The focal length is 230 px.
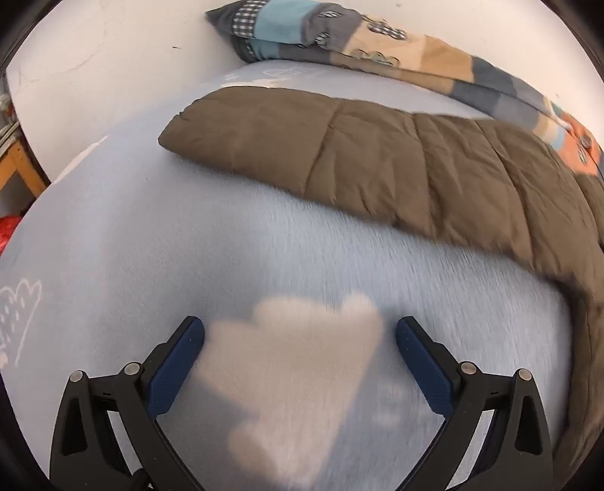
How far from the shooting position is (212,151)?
0.460 feet

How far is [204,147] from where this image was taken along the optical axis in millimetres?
141

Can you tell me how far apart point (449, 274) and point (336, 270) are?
61 mm

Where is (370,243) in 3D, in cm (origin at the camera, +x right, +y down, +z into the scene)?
(3.6, -0.5, 11.6)

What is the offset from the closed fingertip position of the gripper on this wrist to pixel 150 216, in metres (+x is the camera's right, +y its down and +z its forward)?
(-0.104, -0.060, 0.004)

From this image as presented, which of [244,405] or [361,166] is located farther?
[361,166]

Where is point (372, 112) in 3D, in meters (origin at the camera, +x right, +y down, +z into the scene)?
(0.057, -0.111, 0.155)

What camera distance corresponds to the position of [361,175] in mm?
117

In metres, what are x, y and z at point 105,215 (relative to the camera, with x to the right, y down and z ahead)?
(-0.161, -0.030, 0.140)

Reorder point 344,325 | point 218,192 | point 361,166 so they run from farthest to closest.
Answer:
point 218,192
point 361,166
point 344,325

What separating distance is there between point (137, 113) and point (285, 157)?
423 millimetres

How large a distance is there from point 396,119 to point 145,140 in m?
0.28

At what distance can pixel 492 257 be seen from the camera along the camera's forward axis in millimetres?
108

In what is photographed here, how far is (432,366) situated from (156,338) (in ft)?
0.38

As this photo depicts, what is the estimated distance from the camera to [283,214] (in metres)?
0.13

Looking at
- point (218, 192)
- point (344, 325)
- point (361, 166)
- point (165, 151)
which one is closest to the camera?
point (344, 325)

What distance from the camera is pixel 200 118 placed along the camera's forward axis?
0.491 ft

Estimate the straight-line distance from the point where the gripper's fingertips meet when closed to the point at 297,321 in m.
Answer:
0.04

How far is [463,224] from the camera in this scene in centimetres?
9.6

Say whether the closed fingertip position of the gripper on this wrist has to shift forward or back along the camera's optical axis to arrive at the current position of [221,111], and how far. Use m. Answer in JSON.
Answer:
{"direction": "forward", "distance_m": 0.022}

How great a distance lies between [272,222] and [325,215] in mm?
30

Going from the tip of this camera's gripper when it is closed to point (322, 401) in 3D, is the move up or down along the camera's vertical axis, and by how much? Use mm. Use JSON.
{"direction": "down", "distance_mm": 21}

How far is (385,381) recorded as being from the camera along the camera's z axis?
0.08 metres

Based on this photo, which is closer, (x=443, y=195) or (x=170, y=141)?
(x=443, y=195)

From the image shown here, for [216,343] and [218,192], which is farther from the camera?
[218,192]

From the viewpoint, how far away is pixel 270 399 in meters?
0.08

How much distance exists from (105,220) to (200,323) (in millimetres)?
136
